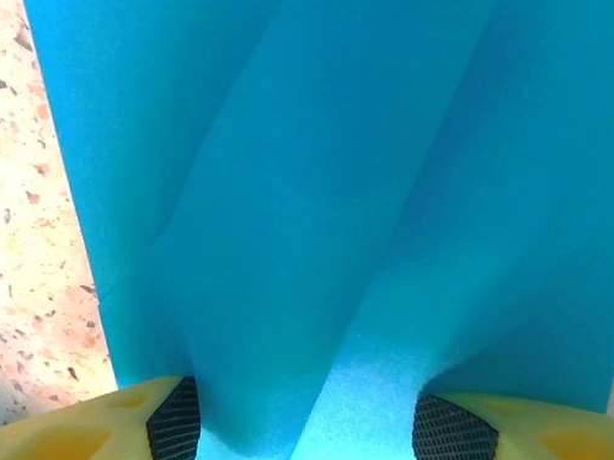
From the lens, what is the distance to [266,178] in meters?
0.08

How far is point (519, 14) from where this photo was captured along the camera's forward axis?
0.198ft

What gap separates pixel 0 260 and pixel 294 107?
0.254 ft

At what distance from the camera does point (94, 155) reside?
0.09 meters

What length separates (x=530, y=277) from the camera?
73 mm

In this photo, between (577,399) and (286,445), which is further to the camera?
(286,445)

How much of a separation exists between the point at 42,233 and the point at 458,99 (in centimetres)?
8.4

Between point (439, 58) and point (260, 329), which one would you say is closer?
point (439, 58)

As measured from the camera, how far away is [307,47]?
68mm

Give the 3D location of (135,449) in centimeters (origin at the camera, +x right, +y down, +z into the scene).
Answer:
(-2.3, 3.0, 6.5)

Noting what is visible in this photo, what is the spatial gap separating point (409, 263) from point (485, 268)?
1.2 centimetres

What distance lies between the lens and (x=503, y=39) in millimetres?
62

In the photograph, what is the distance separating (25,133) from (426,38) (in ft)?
0.24

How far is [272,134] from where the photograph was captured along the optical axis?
0.244 ft

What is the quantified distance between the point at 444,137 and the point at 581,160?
19 millimetres

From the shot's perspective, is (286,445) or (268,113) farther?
(286,445)

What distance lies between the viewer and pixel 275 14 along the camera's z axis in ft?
0.22

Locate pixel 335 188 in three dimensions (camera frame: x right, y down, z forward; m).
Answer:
(0.004, -0.006, 0.075)

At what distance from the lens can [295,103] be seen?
0.07 meters

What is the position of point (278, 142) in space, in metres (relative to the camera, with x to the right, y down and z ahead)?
(-0.004, -0.014, 0.075)

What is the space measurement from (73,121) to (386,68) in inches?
2.19
